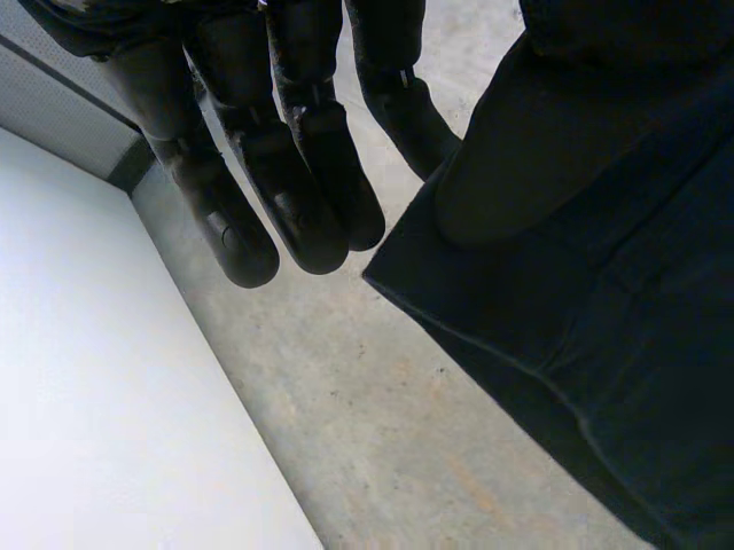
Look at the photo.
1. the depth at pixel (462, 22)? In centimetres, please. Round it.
77
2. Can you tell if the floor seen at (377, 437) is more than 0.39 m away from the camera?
Yes
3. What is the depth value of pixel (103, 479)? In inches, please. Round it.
20
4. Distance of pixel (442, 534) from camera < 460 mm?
No
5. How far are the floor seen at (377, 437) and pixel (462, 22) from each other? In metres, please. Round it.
0.70
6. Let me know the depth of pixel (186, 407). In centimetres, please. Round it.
70
